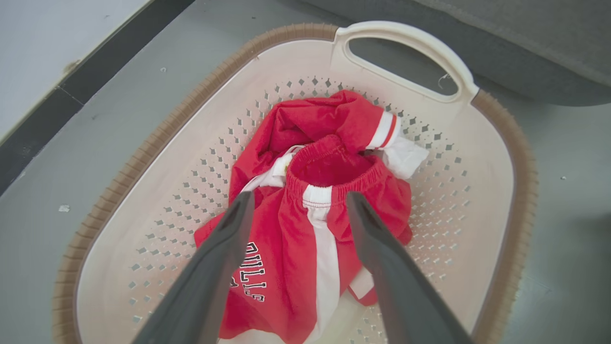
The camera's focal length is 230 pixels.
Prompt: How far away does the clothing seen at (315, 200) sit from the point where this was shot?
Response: About 17.7 centimetres.

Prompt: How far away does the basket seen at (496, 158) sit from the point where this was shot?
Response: About 15.8 centimetres.

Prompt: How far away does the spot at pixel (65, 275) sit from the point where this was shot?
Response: About 12.2 centimetres.

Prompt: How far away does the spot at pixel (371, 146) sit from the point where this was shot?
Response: About 19.4 centimetres.

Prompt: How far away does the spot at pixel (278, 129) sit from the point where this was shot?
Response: About 23.3 centimetres.

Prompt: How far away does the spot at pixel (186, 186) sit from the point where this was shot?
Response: About 19.3 centimetres.

